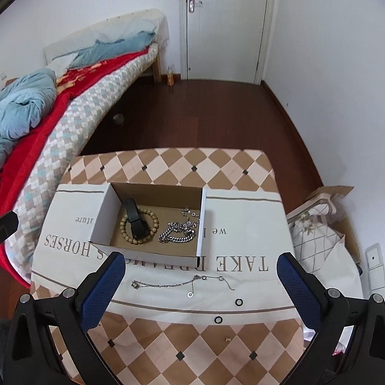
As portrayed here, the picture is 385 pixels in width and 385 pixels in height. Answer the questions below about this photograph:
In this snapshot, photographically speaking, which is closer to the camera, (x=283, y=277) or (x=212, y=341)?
(x=283, y=277)

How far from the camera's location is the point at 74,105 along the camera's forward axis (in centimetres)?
61.1

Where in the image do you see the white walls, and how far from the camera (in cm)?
[335,89], 62.6 cm

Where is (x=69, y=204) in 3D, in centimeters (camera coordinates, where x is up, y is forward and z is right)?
(-2.4, 37.0, -29.9)

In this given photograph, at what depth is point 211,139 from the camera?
3.813 feet

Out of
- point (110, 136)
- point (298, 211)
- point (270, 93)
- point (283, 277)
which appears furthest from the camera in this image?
point (270, 93)

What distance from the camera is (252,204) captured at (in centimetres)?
36.3

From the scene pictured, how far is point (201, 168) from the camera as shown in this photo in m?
0.420

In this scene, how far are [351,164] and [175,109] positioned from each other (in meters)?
1.318

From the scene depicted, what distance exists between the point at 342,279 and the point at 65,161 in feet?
3.468

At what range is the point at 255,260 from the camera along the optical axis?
295 millimetres

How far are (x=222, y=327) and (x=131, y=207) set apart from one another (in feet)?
0.830

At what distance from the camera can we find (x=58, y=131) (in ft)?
1.711

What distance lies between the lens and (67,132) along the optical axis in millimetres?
534

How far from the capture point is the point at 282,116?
53.72 inches

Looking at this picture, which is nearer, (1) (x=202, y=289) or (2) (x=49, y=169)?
(1) (x=202, y=289)

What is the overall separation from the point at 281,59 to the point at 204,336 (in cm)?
191.9

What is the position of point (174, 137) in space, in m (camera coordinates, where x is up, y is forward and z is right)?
(0.361, 1.176, -0.121)
